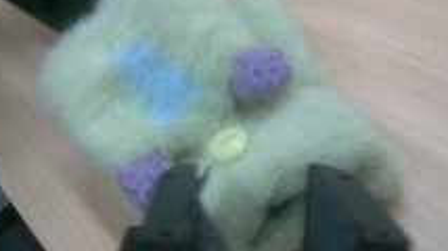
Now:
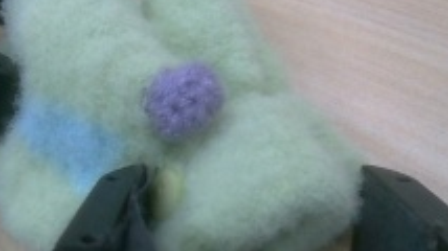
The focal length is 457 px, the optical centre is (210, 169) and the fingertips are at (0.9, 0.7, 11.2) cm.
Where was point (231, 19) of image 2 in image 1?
[295, 33]
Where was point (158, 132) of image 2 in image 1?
[236, 90]
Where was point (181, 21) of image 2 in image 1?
[256, 27]
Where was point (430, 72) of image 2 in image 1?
out of view
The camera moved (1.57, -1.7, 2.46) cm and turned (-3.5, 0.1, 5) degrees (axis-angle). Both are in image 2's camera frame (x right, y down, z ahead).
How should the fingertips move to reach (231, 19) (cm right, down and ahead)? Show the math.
In image 1: (295, 33)
Lens distortion: small
With the camera's turn undone = (295, 33) rotated by (3.5, -0.1, -5) degrees = (282, -5)
Shift in x = 282 − 231 = 51 px
Pixels from centre = 282 − 210 = 72 px
Depth = (focal length × move right − pixels from centre × move ahead) / shift = (457 × 1.57 − 72 × 2.46) / 51 = (717.49 − 177.12) / 51 = 540.37 / 51 = 10.6 cm
Right of the camera = (x − centre x) × depth / focal length = (231 − 210) × 10.6 / 457 = 0.5 cm
Down from the camera = (y − centre y) × depth / focal length = (19 − 169) × 10.6 / 457 = -3.5 cm
From the fingertips = (right, down, depth) − fingertips = (0.5, -3.5, 10.6) − (0.9, 0.7, 11.2) = (-0.4, -4.2, -0.6) cm
Between the fingers? no
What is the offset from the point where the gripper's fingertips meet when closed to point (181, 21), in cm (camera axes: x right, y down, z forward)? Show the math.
In image 1: (256, 27)
Lens distortion: small
With the camera's turn undone = (256, 27) rotated by (3.5, -0.1, -5) degrees = (242, -8)
Shift in x = 242 − 181 = 61 px
Pixels from centre = 242 − 210 = 32 px
Depth = (focal length × move right − pixels from centre × move ahead) / shift = (457 × 1.57 − 32 × 2.46) / 61 = (717.49 − 78.72) / 61 = 638.77 / 61 = 10.5 cm
Right of the camera = (x − centre x) × depth / focal length = (181 − 210) × 10.5 / 457 = -0.7 cm
Down from the camera = (y − centre y) × depth / focal length = (21 − 169) × 10.5 / 457 = -3.4 cm
From the fingertips = (right, down, depth) − fingertips = (-0.7, -3.4, 10.5) − (0.9, 0.7, 11.2) = (-1.6, -4.1, -0.7) cm
Between the fingers? no
